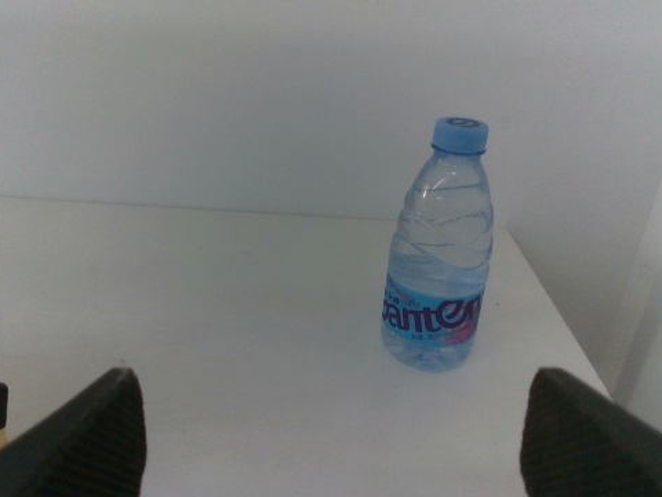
right of the claw: the bottle at (442, 242)?
yes
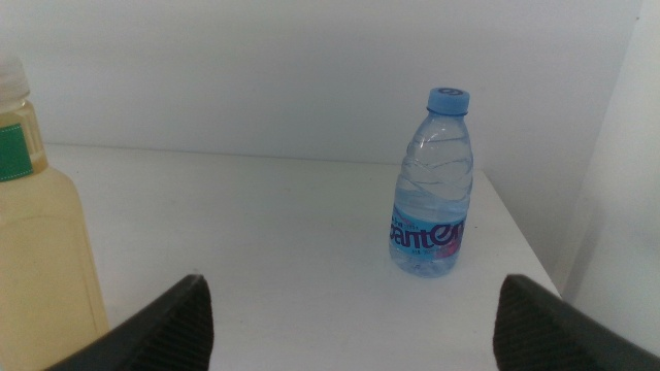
right of the claw: the bottle at (434, 181)?
yes
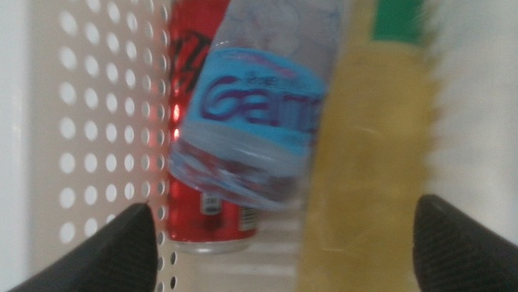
right of the claw: the red can?
no
